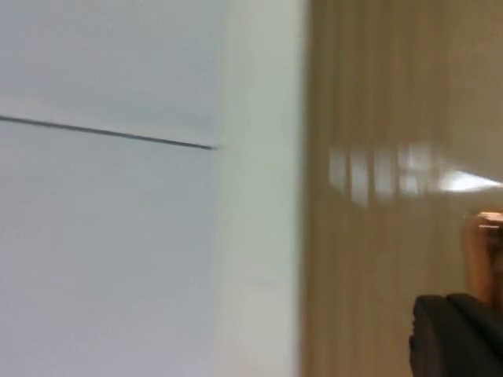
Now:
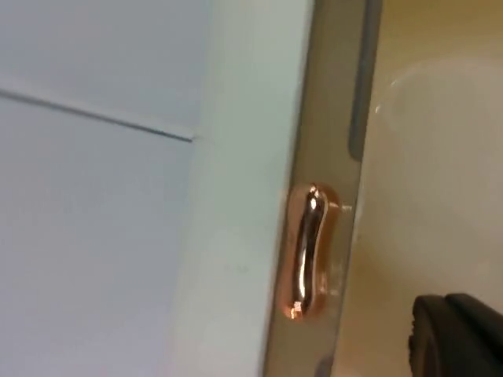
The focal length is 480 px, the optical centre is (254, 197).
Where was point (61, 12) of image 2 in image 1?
[74, 52]
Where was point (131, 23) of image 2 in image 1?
[143, 49]
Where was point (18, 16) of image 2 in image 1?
[34, 62]
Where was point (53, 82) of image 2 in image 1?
[78, 118]
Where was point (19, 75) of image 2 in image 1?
[44, 117]
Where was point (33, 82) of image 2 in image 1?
[59, 122]
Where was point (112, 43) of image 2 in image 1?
[128, 71]
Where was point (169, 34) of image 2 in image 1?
[181, 52]
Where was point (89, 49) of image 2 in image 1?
[106, 81]
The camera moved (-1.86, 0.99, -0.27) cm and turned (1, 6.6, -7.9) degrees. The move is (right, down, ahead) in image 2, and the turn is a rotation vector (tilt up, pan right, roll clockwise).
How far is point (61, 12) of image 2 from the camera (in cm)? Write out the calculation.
Match in image 1: (74, 52)
Lens distortion: small
With the camera's turn undone = (74, 52) rotated by (-1, -6.6, 7.9) degrees = (32, 26)
Disparity in x = 32 - 61 = -29 px
Pixels from centre = 32 - 254 = -222 px
Depth = (focal length * move right - pixels from centre * move ahead) / disparity = (480 * (-1.86) - (-222) * (-0.27)) / (-29) = (-892.8 - 59.94) / (-29) = -952.74 / (-29) = 32.9 cm
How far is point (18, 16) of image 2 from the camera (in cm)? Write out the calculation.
Match in image 1: (34, 62)
Lens distortion: small
With the camera's turn undone = (34, 62) rotated by (-1, -6.6, 7.9) degrees = (-13, 29)
Disparity in x = -13 - 18 = -31 px
Pixels from centre = -13 - 254 = -267 px
Depth = (focal length * move right - pixels from centre * move ahead) / disparity = (480 * (-1.86) - (-267) * (-0.27)) / (-31) = (-892.8 - 72.09) / (-31) = -964.89 / (-31) = 31.1 cm
